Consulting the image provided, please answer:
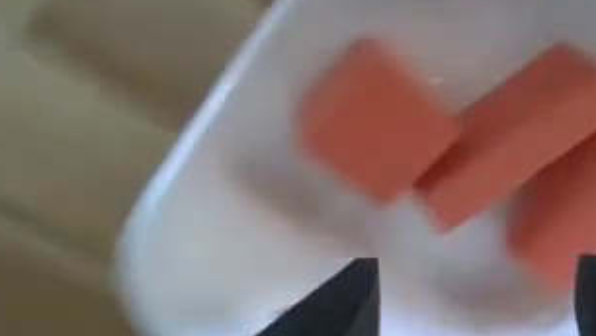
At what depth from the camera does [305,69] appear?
0.592 feet

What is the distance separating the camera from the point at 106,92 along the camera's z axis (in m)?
0.183

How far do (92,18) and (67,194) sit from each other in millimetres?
51

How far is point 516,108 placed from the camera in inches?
6.75

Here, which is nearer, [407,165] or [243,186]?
[407,165]

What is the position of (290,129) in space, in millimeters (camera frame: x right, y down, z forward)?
(-1, -11, 188)

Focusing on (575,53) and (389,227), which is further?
(389,227)

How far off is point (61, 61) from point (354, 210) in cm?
9.1

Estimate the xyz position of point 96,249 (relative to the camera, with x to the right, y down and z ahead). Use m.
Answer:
(-0.058, 0.024, 0.201)

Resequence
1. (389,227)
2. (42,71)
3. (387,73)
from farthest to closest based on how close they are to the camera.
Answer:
(389,227), (42,71), (387,73)

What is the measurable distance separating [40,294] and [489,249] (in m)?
0.141

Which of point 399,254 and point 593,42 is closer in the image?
point 593,42

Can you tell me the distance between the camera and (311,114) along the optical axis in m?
0.171

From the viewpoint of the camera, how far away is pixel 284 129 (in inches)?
7.38

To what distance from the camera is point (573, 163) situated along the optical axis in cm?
16.9

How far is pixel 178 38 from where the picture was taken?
17.8cm

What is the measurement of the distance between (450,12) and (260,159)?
2.73 inches

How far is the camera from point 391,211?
202mm

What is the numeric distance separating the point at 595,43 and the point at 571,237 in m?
0.060

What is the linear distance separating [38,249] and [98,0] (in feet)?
0.247

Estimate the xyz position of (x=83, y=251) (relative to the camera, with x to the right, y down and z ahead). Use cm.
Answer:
(-6.1, 2.5, 20.2)

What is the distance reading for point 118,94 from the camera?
0.602 ft

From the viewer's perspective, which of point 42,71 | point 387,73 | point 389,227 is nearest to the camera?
point 387,73
